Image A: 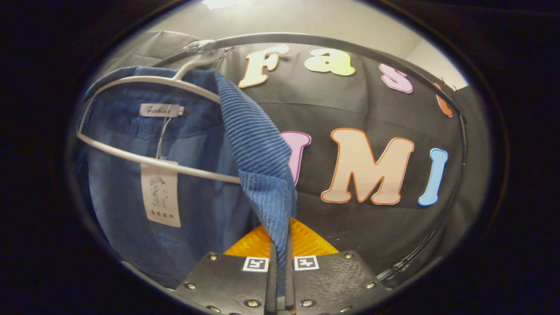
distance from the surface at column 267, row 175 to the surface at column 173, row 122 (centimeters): 11.4
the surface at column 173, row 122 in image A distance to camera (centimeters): 10.5
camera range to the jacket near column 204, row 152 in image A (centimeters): 12.8
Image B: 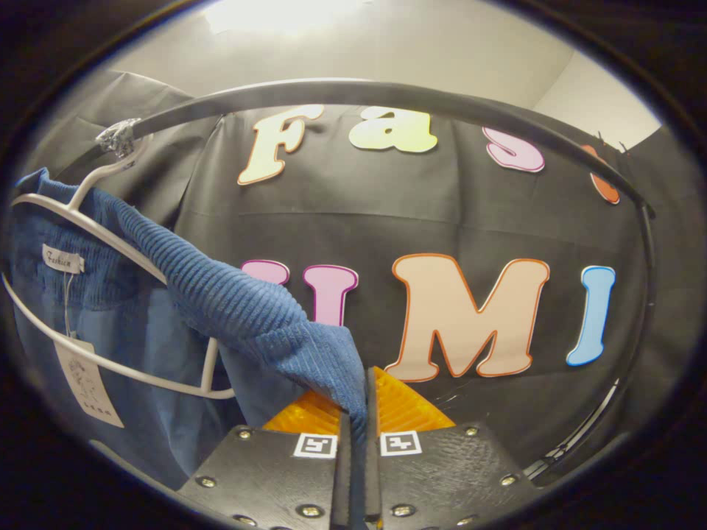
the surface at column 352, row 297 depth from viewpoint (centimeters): 47.4
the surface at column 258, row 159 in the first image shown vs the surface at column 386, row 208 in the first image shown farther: surface at column 386, row 208 in the first image shown
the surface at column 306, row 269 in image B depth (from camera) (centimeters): 49.8
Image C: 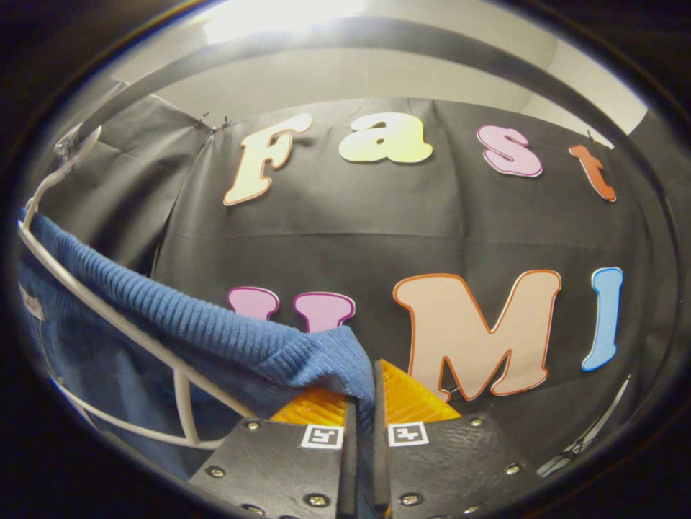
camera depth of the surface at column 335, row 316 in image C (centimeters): 39.3
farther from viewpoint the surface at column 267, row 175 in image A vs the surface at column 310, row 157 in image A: surface at column 310, row 157 in image A
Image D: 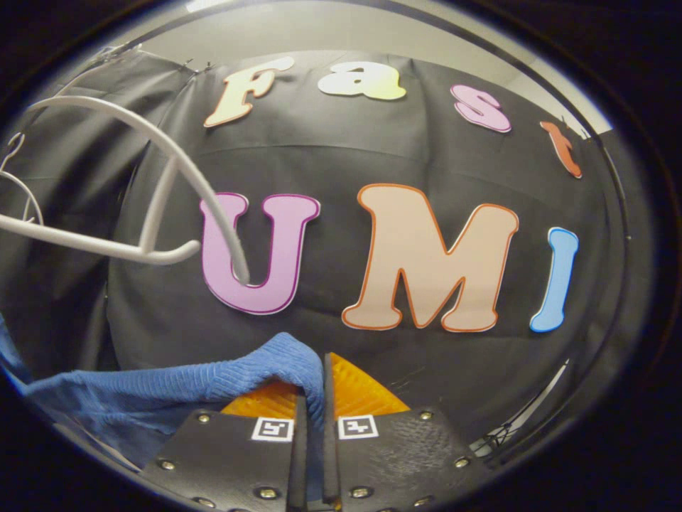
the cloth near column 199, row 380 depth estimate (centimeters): 8.8
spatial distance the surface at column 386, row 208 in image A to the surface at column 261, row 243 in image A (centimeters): 59.5
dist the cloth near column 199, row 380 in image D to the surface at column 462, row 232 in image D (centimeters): 46.4
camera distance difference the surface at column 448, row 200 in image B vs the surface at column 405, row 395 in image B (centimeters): 38.7
